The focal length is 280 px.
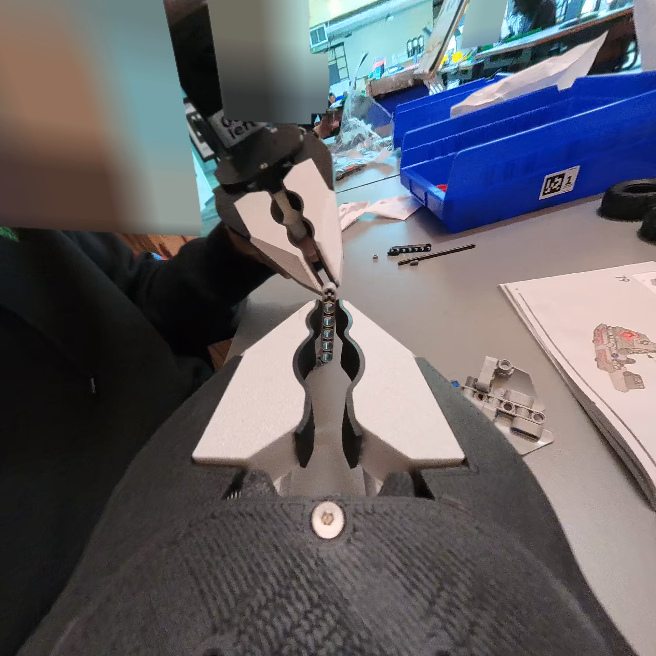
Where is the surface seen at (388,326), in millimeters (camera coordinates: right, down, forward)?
(61, -2, 280)

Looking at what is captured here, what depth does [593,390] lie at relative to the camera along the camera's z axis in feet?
0.569

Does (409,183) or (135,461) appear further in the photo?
(409,183)

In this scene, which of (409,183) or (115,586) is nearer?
(115,586)

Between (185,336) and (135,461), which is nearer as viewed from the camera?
(135,461)

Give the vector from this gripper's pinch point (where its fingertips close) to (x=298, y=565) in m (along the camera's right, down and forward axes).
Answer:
(-0.005, 0.053, -0.108)

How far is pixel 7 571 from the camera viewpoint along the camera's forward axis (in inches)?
5.61

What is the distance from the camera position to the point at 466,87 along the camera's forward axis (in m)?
0.737

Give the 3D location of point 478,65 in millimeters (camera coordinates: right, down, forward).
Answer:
(1617, -2814, 2950)

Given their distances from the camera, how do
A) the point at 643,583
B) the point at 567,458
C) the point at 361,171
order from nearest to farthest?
the point at 643,583 < the point at 567,458 < the point at 361,171

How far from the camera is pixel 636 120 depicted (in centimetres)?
30.1

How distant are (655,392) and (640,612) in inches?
4.47

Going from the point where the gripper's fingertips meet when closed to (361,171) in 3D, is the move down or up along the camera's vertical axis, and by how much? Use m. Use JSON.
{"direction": "up", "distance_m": 0.427}

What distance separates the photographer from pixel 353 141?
826 millimetres

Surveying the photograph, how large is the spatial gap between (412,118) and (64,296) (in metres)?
0.830

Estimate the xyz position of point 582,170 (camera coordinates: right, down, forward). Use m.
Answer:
(0.312, -0.193, 0.337)

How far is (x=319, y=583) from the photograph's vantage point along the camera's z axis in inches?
1.67

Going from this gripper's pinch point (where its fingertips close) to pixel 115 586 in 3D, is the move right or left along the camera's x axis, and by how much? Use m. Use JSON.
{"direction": "left", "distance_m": 0.032}

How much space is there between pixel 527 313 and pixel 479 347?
57 mm

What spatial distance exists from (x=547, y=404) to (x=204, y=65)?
30.4 cm

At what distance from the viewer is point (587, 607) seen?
4.3 centimetres

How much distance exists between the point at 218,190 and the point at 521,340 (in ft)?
0.880

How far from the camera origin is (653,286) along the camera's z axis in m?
0.227

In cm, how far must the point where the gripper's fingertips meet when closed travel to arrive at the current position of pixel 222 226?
19.2

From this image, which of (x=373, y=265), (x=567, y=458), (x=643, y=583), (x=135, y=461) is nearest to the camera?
(x=135, y=461)

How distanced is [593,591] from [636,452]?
69 mm

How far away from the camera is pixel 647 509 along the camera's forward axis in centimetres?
13.4
